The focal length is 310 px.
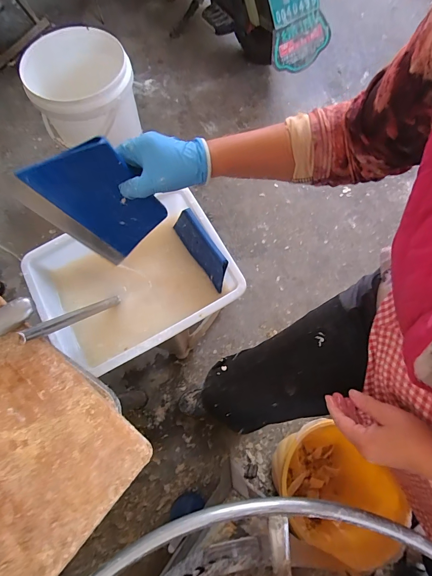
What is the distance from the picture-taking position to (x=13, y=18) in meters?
1.559

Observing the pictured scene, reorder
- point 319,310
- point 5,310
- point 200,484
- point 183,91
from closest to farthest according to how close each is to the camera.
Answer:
point 5,310 < point 319,310 < point 200,484 < point 183,91

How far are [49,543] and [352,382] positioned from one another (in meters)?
0.407

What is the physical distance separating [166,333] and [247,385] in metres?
0.175

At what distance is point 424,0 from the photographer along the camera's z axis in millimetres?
1432

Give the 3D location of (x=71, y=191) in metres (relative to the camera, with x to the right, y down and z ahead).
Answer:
(-0.175, -0.117, 0.377)

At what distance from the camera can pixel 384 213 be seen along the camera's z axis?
105.3 centimetres

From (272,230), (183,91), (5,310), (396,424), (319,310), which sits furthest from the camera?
(183,91)

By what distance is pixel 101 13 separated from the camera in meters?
1.534

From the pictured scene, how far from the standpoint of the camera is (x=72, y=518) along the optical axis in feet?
1.128

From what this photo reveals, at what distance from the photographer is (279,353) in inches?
18.48

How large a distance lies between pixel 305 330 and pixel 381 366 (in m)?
0.116

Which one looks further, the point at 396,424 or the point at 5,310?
the point at 5,310

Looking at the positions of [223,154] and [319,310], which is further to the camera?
[319,310]

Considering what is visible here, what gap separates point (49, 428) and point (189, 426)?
0.561 m

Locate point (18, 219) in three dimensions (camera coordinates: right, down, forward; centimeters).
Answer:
(-70.4, -24.5, 111.3)

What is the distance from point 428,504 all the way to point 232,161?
0.594 metres

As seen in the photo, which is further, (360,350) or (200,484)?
(200,484)

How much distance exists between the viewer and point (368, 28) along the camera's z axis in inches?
52.36

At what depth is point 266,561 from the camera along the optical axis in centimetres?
42.1

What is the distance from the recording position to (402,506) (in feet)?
1.957

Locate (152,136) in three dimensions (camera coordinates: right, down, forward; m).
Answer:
(-0.077, -0.182, 0.374)

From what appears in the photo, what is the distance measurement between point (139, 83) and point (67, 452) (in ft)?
4.689
